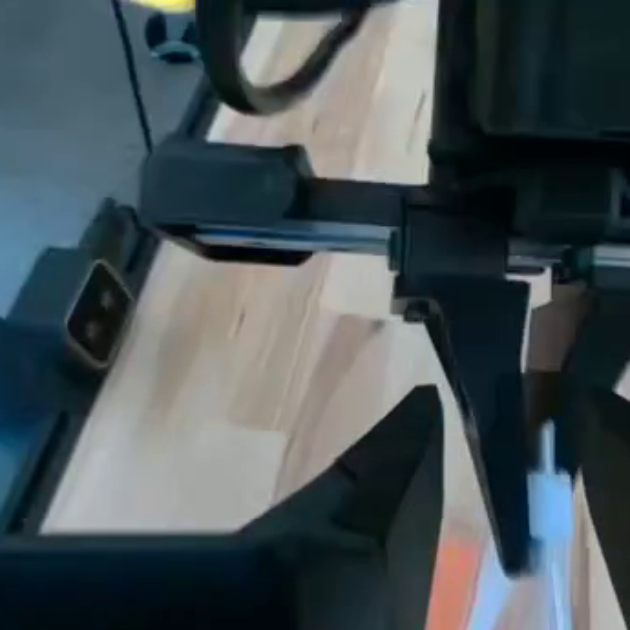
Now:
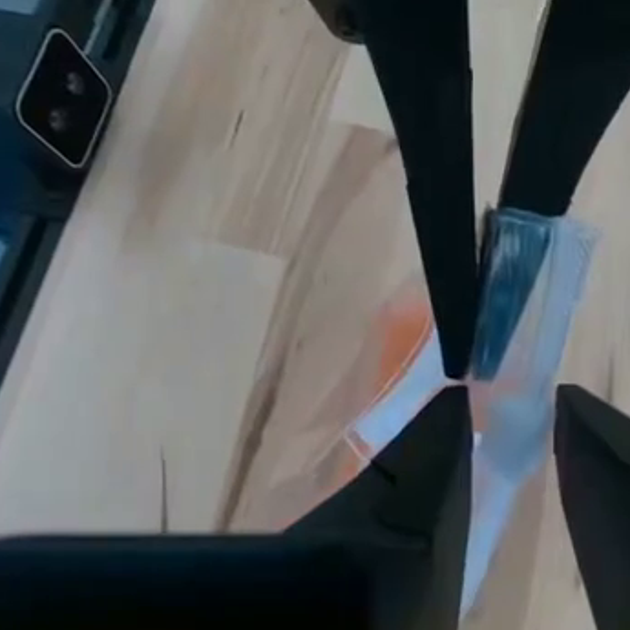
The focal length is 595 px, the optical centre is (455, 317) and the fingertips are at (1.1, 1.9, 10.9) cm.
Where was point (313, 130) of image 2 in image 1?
[307, 318]
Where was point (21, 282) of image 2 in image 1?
[44, 473]
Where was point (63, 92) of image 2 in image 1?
[98, 307]
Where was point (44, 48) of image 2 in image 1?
[89, 274]
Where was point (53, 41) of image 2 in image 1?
[96, 269]
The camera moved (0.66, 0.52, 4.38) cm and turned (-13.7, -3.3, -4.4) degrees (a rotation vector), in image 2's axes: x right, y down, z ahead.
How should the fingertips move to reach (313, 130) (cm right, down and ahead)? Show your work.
Match in image 1: (307, 318)
Lens distortion: small
Corrected for the turn = (307, 318) rotated by (13.7, 3.3, 4.4) degrees = (345, 164)
Parallax in y = 164 - 130 = 34 px
Pixels from centre = 164 - 317 = -153 px
Depth = (focal length × move down - pixels from centre × move ahead) / parallax = (595 × 0.52 - (-153) × 4.38) / 34 = (309.4 - (-670.14)) / 34 = 979.54 / 34 = 28.8 cm
Right of the camera = (x - centre x) × depth / focal length = (313 - 455) × 28.8 / 595 = -6.9 cm
Down from the camera = (y - centre y) × depth / focal length = (130 - 317) × 28.8 / 595 = -9.1 cm
From the fingertips = (right, down, depth) - fingertips = (-6.9, -9.1, 28.8) - (1.1, 1.9, 10.9) = (-8.0, -11.0, 17.9) cm
Would closing now pinch that exact spot? no
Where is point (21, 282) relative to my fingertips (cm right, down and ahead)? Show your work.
Match in image 1: (44, 473)
Lens distortion: small
Corrected for the turn = (44, 473) rotated by (13.7, 3.3, 4.4) degrees = (98, 296)
Parallax in x = 98 - 21 = 77 px
Pixels from centre = 98 - 455 = -357 px
Depth = (focal length × move right - pixels from centre × move ahead) / parallax = (595 × 0.66 - (-357) × 4.38) / 77 = (392.7 - (-1563.66)) / 77 = 1956.36 / 77 = 25.4 cm
Right of the camera ≈ -18.9 cm
Down from the camera ≈ -1.5 cm
From the fingertips = (right, down, depth) - fingertips = (-18.9, -1.5, 25.4) - (1.1, 1.9, 10.9) = (-20.0, -3.4, 14.5) cm
Would closing now pinch that exact spot? no
